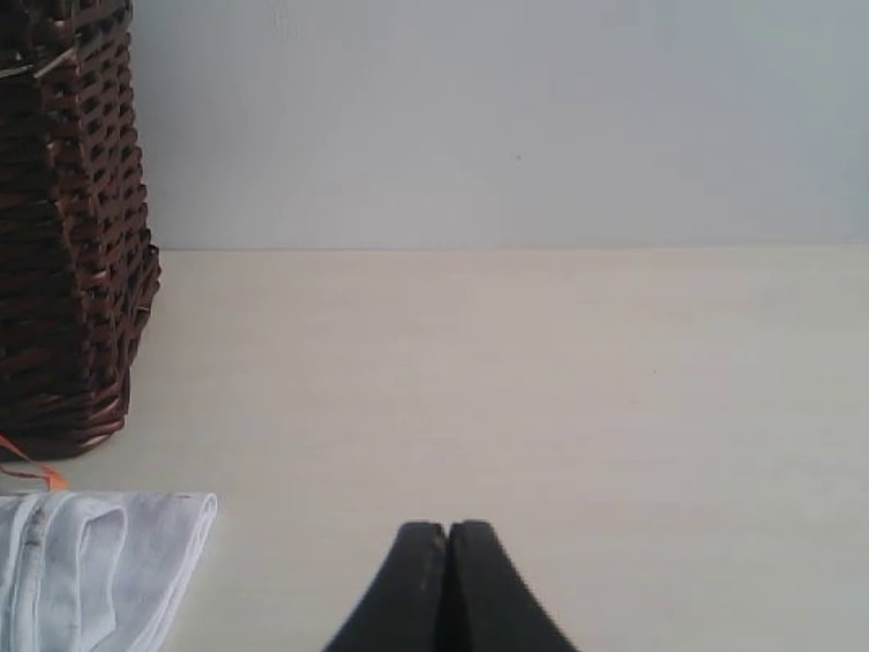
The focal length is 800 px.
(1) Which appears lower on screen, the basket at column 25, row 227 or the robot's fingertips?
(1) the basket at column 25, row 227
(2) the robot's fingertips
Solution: 2
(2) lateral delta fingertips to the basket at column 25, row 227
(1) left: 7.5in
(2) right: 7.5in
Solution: 1
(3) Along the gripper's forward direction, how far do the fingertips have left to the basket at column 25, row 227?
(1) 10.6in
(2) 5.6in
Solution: 1
